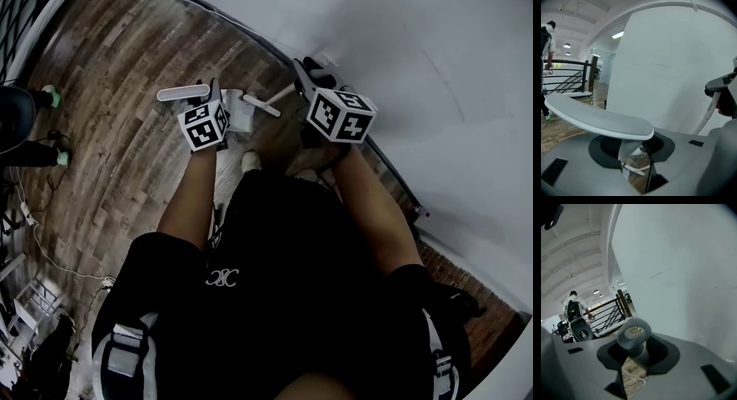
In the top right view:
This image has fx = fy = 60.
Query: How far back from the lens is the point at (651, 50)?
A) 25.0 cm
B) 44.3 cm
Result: B
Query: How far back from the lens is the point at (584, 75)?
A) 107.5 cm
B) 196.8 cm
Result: A
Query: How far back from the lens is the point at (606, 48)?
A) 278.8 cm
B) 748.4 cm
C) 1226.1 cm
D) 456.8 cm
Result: A
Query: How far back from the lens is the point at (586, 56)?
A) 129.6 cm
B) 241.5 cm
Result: B
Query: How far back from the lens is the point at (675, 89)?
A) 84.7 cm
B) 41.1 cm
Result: B
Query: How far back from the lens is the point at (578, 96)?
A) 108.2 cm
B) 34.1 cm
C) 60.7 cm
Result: A
